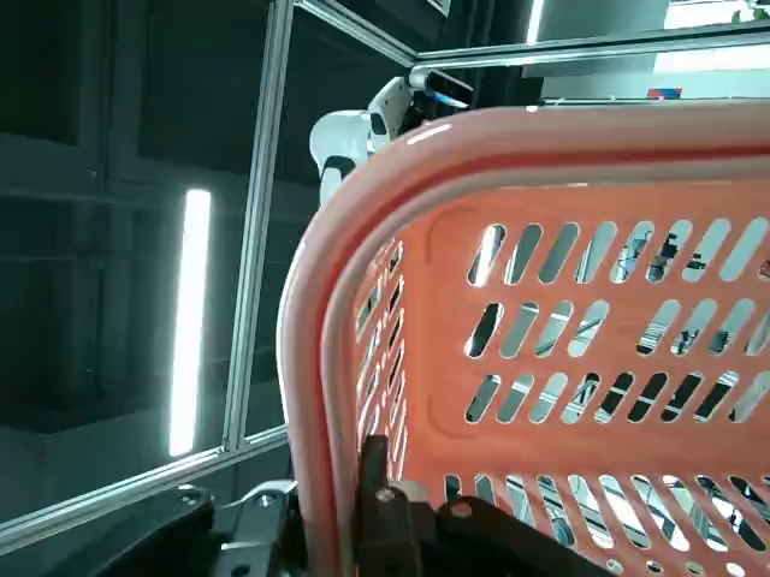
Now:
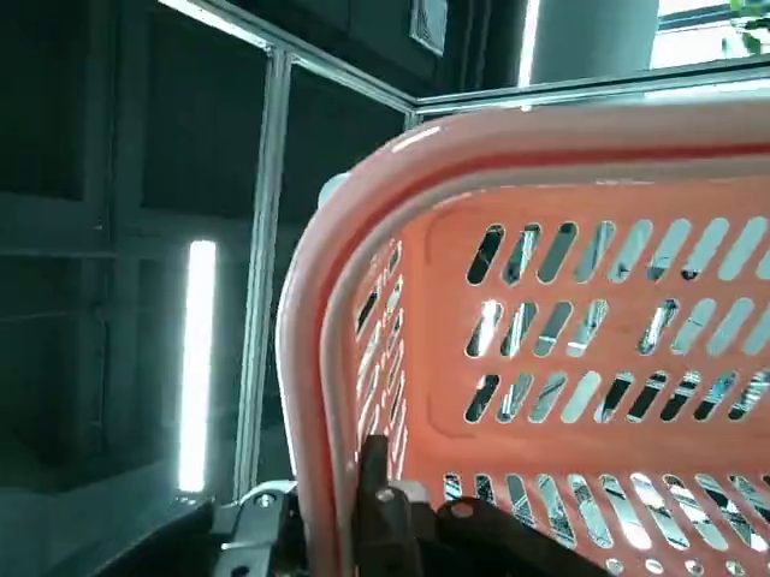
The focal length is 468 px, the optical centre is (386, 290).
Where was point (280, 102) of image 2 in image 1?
[282, 44]
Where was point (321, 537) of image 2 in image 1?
on the gripper
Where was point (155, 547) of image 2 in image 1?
on the gripper
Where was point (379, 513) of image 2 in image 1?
on the gripper
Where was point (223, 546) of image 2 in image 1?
on the gripper
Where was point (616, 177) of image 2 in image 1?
on the gripper
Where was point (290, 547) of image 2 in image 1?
on the gripper
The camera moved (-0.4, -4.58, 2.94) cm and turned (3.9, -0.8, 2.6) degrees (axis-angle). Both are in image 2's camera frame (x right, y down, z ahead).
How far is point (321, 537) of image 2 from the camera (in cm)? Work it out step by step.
Same point in image 1: it moves with the camera, so can't triangulate
Estimated depth ≈ 9.4 cm
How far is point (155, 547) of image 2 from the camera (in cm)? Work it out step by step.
Same point in image 1: it moves with the camera, so can't triangulate
Estimated depth ≈ 9.1 cm
